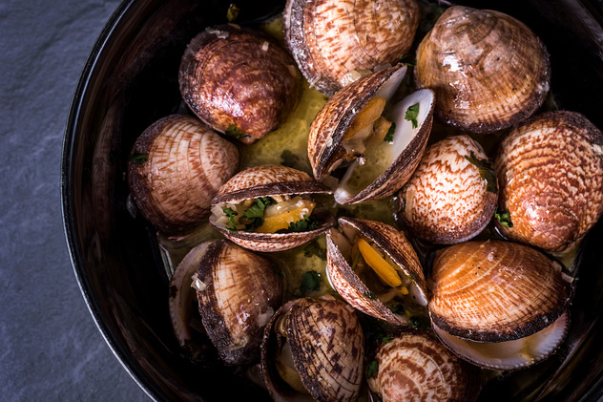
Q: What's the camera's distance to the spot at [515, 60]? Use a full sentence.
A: From the viewpoint of this photo, the spot at [515, 60] is 0.206 metres away.
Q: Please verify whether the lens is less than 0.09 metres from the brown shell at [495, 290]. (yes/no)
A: No.
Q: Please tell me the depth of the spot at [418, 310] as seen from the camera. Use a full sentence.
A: The depth at the spot at [418, 310] is 0.218 metres.
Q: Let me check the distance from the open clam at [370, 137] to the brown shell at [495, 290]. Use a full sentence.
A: From the open clam at [370, 137] to the brown shell at [495, 290] it is 0.063 metres.
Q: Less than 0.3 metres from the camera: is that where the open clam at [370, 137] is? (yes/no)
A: Yes.
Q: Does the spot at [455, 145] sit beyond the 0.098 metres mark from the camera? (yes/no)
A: Yes.
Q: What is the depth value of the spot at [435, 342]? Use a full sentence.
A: The camera sees the spot at [435, 342] at a depth of 0.206 metres.
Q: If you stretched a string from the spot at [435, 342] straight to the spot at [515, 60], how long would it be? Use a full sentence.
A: Taking depth into account, the spot at [435, 342] and the spot at [515, 60] are 0.092 metres apart.
